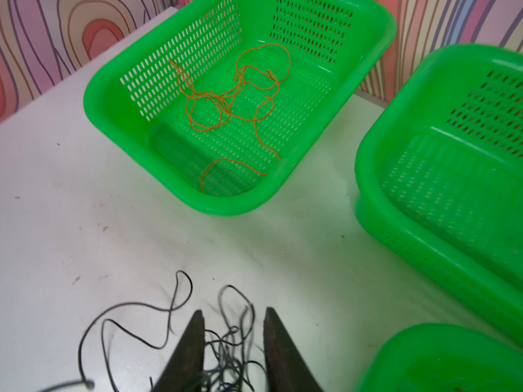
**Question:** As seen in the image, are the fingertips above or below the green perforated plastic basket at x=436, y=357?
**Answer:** above

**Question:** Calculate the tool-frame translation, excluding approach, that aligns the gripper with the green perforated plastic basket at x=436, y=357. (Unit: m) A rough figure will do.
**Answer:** right 0.14 metres; down 0.07 metres

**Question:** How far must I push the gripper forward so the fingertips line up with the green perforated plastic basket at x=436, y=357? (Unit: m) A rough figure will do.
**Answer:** 0.02 metres

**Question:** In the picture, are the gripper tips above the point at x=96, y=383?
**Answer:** yes

